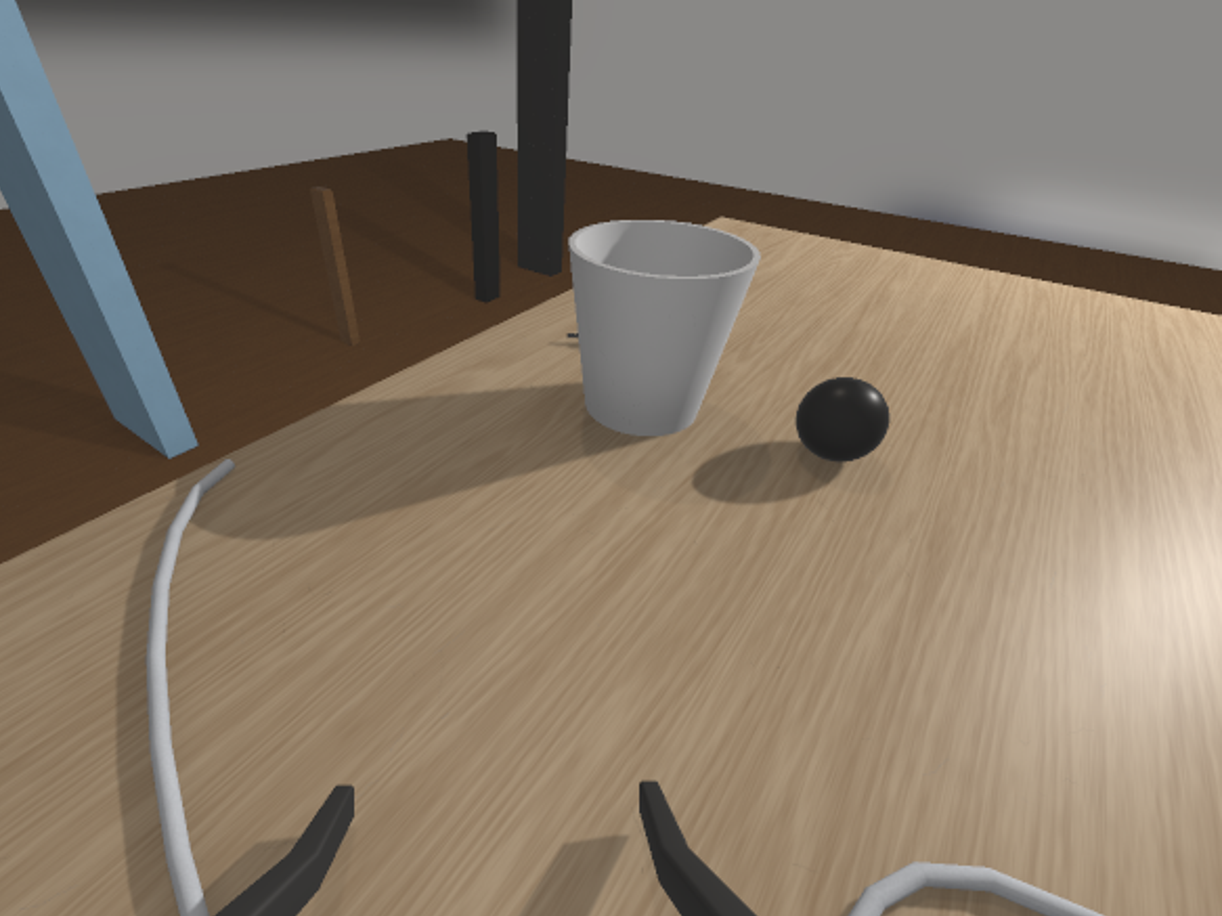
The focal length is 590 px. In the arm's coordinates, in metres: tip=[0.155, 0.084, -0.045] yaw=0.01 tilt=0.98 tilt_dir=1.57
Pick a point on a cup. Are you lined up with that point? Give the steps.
Cup: pixel (655, 317)
Where the gripper would land, going straight down: (498, 811)
Gap right in the image ≈ 0.060 m
Gap up in the image ≈ 0.167 m
Image right, in the arm's axes = (cos(yaw), sin(yaw)) = (cos(0.01), sin(0.01)) = (1.000, 0.010)
Image up, in the arm's axes = (-sin(yaw), cos(yaw)) = (-0.010, 1.000)
Move = gap right × image right + gap up × image up = 0.060 × (1.000, 0.010) + 0.167 × (-0.010, 1.000) = (0.058, 0.168) m
Target = tip + move = (0.155, 0.084) + (0.058, 0.168) = (0.213, 0.252) m
Length of the move = √(0.058² + 0.168²) = 0.178 m
Lined up (within 0.02 m)? 0.178 ≥ 0.02, so no
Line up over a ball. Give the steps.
Ball: pixel (841, 420)
Where the gripper would land, going straight down: (498, 811)
Gap right in the image ≈ 0.144 m
Gap up in the image ≈ 0.149 m
Image right, in the arm's axes = (cos(yaw), sin(yaw)) = (cos(0.01), sin(0.01)) = (1.000, 0.010)
Image up, in the arm's axes = (-sin(yaw), cos(yaw)) = (-0.010, 1.000)
Move = gap right × image right + gap up × image up = 0.144 × (1.000, 0.010) + 0.149 × (-0.010, 1.000) = (0.143, 0.150) m
Target = tip + move = (0.155, 0.084) + (0.143, 0.150) = (0.298, 0.234) m
Length of the move = √(0.143² + 0.150²) = 0.207 m
Lined up already (within 0.02 m)? 0.207 ≥ 0.02, so no
